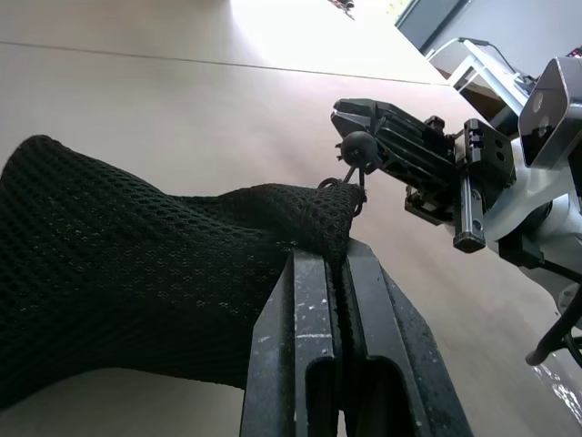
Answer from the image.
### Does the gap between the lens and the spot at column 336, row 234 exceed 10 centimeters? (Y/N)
N

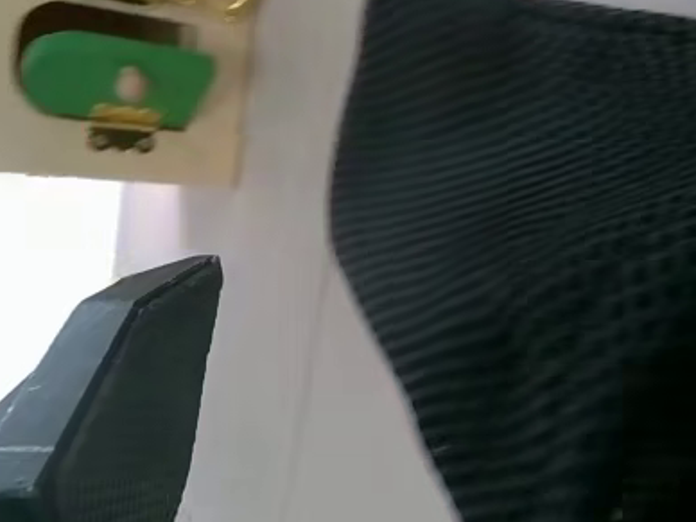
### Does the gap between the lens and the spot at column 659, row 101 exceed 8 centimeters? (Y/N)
Y

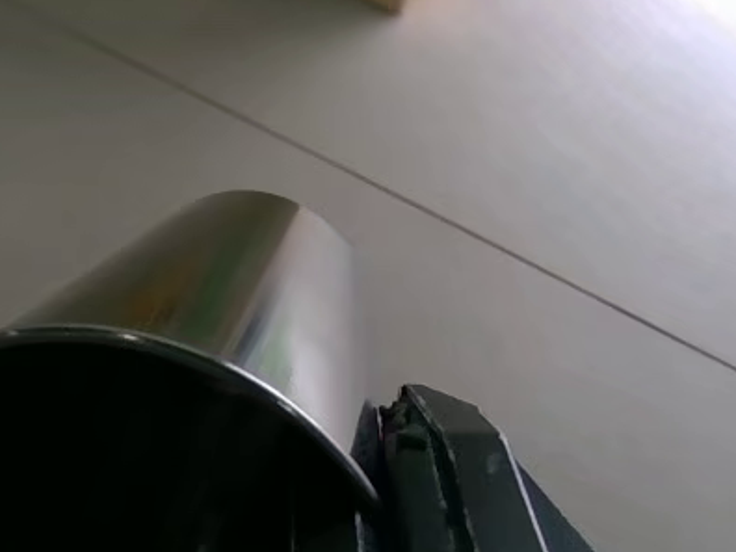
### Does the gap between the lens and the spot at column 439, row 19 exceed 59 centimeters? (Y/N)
N

